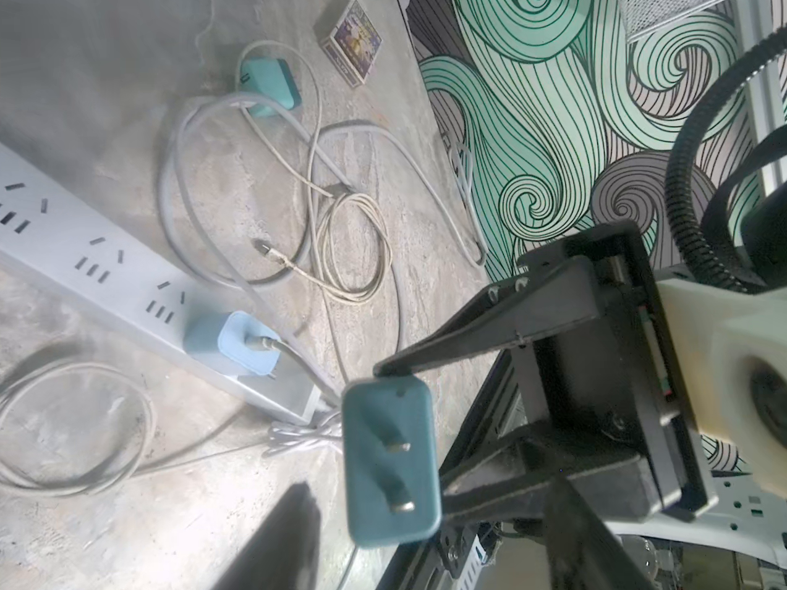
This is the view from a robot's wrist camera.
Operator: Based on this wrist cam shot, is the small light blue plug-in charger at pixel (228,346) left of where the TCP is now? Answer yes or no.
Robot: Yes.
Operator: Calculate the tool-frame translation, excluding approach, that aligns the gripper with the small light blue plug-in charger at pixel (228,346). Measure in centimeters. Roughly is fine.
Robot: left: 12, then down: 7
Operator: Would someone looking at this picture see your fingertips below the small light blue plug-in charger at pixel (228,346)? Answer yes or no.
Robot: Yes.
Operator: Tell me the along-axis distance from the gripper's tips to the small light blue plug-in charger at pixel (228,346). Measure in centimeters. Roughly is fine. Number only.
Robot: 14
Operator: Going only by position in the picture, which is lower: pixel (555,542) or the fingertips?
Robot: Pixel (555,542).
